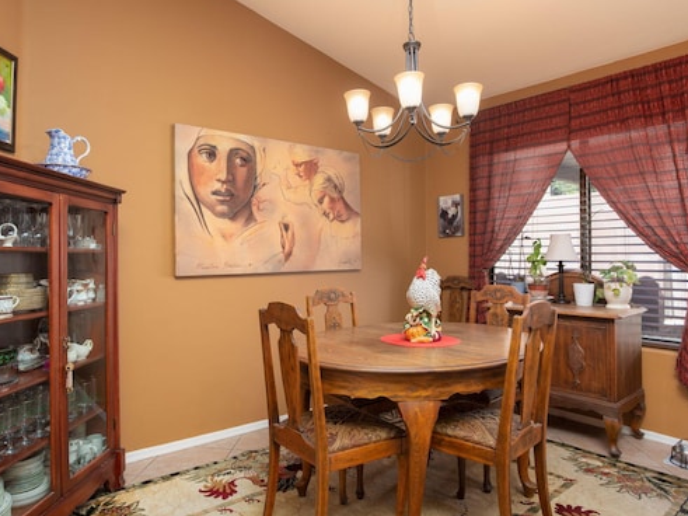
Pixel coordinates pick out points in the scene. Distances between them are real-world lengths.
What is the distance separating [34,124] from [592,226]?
3823mm

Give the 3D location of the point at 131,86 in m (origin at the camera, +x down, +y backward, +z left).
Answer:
(-1.08, -2.75, 1.34)

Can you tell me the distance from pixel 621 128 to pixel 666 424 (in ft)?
6.70

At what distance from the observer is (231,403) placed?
320 centimetres

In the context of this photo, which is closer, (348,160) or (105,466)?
(105,466)

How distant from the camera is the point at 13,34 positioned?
2264 millimetres

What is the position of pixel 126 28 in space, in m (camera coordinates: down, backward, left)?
(-1.43, -2.75, 1.36)

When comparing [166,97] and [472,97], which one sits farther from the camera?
[166,97]

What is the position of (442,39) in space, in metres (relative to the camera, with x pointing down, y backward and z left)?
(-1.57, -3.33, -0.70)

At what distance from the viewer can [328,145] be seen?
3847mm

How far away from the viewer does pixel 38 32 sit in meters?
2.39

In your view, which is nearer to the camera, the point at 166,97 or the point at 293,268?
the point at 166,97

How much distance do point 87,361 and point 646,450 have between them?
3431mm

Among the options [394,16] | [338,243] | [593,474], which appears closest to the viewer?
[593,474]

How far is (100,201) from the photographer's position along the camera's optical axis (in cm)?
223

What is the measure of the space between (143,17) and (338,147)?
1.75 m

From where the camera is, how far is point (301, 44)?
3.67 metres

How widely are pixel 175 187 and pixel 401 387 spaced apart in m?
2.00

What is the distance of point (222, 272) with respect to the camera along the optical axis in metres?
3.13

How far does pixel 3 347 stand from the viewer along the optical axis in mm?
1721

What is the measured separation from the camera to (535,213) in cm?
391

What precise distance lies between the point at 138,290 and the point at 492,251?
115 inches

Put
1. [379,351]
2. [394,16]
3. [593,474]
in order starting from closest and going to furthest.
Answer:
1. [379,351]
2. [593,474]
3. [394,16]
